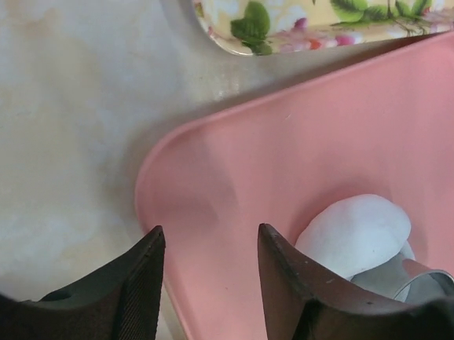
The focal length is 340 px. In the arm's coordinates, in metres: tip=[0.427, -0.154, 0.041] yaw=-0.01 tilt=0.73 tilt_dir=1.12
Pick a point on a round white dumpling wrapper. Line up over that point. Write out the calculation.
Round white dumpling wrapper: at (352, 239)
Going straight down, the gripper lands at: (196, 217)
Offset right in the picture ≈ 0.076 m
Offset up in the picture ≈ -0.012 m
Picture right, in the arm's axes = (cos(yaw), sin(yaw)) = (cos(-0.01), sin(-0.01)) = (1.000, -0.010)
Picture up, in the arm's axes = (-sin(yaw), cos(yaw)) = (0.010, 1.000)
Move = offset right · picture right + offset up · picture up = 0.076 · (1.000, -0.010) + (-0.012) · (0.010, 1.000) = (0.076, -0.013) m
Target = tip + move = (0.427, -0.154) + (0.076, -0.013) = (0.503, -0.167) m
Distance to move = √(0.076² + (-0.013)²) = 0.077 m
Lined up before the move (within 0.02 m)? 0.077 ≥ 0.02, so no
